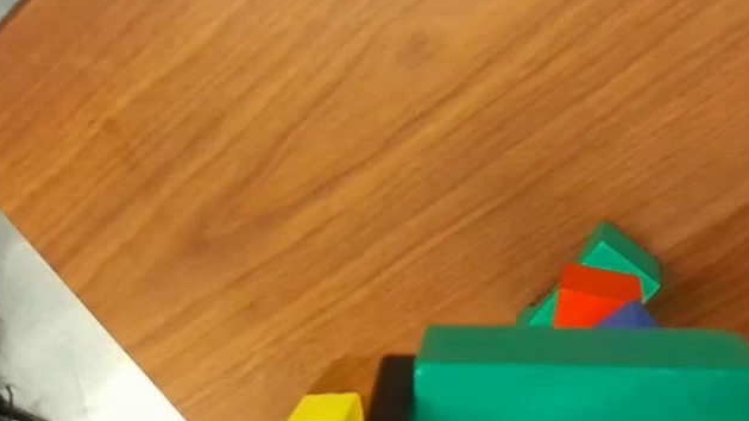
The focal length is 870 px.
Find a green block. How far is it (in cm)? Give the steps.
Location: (611, 251)
Endpoints: (588, 239), (660, 283)
Span in pixels = √((660 - 588)² + (283 - 239)²) = 84 px
Actual span ≈ 3.4 cm
Distance from the camera = focal length · actual span / span in pixels = 870 · 3.4 / 84 = 35.2 cm
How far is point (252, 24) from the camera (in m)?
0.361
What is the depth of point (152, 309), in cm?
42.5
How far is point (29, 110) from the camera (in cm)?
39.7
